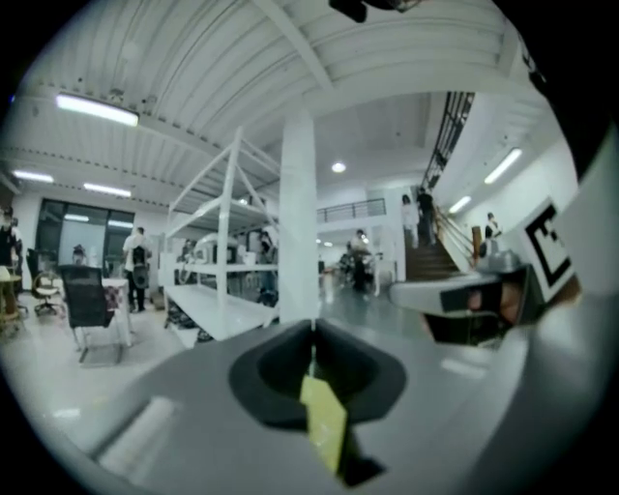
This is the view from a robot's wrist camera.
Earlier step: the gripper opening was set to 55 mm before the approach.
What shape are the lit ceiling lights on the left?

Long rectangles

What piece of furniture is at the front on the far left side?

A black office chair

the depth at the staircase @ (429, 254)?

About 3.00 meters from the camera.

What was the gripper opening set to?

The gripper opening was set to 55 mm.

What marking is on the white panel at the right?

A black-and-white square marker

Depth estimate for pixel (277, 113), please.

Roughly 1.44 meters from the viewpoint.

